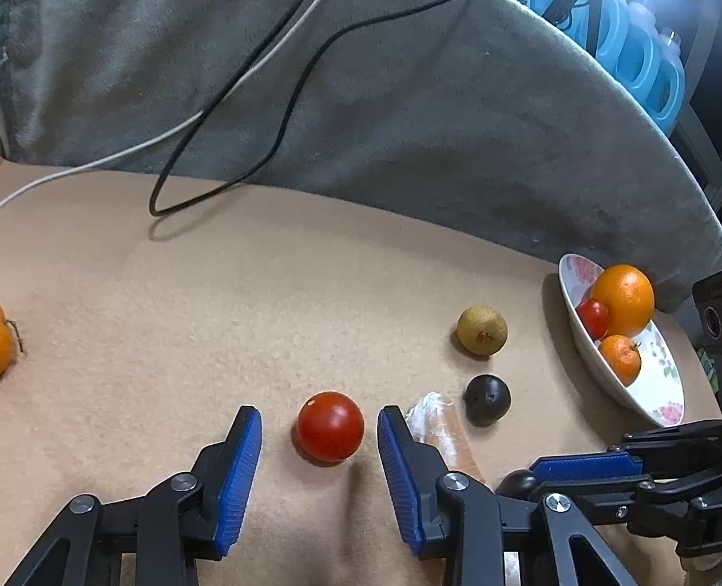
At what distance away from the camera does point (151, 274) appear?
0.15m

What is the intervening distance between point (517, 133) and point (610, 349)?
0.551 ft

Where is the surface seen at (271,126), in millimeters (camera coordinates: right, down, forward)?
(-55, -109, 206)

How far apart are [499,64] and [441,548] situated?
24.9cm

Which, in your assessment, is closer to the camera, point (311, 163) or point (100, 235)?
point (100, 235)

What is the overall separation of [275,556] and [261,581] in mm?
10

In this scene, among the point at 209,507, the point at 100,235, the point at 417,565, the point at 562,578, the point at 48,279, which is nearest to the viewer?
the point at 562,578

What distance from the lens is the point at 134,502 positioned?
6.1 cm

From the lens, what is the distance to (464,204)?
0.27 meters

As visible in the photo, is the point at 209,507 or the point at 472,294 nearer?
the point at 209,507

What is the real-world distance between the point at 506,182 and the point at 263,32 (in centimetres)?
20.0

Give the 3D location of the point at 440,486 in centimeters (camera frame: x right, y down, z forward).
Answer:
(2.0, 4.6, 7.4)

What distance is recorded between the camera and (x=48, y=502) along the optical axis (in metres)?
0.07

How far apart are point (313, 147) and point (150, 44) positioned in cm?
12.9

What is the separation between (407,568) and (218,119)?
25.8cm

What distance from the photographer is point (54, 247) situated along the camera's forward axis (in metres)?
0.13

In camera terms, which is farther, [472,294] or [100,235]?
[472,294]

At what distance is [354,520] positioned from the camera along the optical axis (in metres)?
0.11

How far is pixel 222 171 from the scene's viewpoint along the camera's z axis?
21.8 centimetres

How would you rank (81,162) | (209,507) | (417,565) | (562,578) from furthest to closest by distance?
1. (81,162)
2. (417,565)
3. (209,507)
4. (562,578)

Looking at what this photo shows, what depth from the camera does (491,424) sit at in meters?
0.16

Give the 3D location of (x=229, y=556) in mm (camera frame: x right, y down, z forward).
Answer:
(-40, 84, 83)

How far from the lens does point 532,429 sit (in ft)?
0.54
